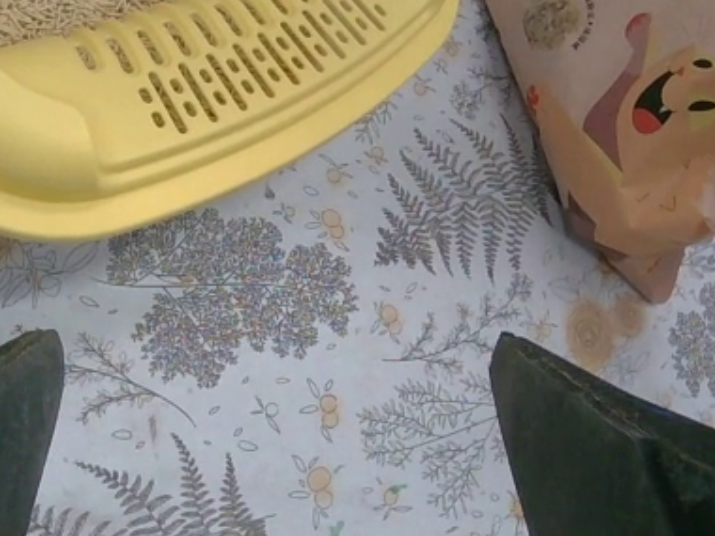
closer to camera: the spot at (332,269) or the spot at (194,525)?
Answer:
spot at (194,525)
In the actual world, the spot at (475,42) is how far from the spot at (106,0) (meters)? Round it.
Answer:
0.24
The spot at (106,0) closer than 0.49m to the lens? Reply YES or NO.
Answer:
YES
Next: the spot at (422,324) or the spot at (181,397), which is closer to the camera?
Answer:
spot at (181,397)
